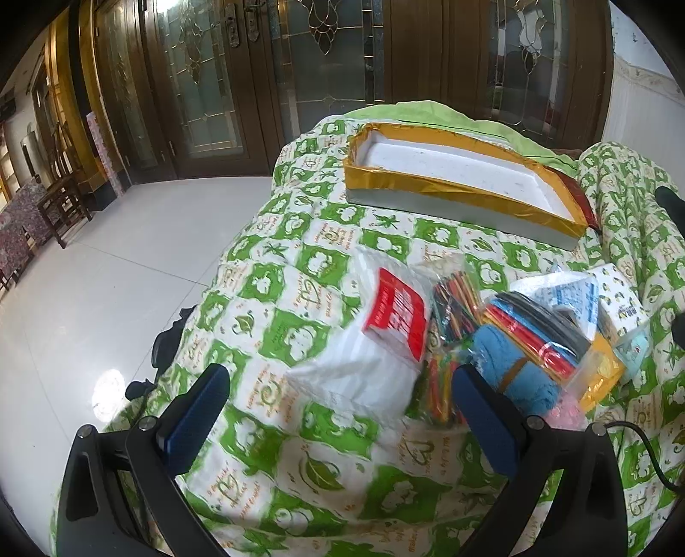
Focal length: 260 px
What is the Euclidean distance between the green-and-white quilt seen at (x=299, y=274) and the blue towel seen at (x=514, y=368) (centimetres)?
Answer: Straight-line distance, the green-and-white quilt seen at (x=299, y=274) to the blue towel seen at (x=514, y=368): 16.5cm.
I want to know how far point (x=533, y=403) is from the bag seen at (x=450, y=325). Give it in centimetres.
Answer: The 3D distance between point (x=533, y=403) and the bag seen at (x=450, y=325) comes to 7.7cm.
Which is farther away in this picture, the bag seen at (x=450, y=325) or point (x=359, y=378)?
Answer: Between point (x=359, y=378) and the bag seen at (x=450, y=325), the one that lies farther from the camera is the bag seen at (x=450, y=325).
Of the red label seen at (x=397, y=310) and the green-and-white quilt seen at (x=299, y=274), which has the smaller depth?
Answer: Depth-wise, of the red label seen at (x=397, y=310) and the green-and-white quilt seen at (x=299, y=274), the nearer is the red label.
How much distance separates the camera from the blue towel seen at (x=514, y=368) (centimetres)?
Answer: The range from the camera to the blue towel seen at (x=514, y=368) is 12.3cm.
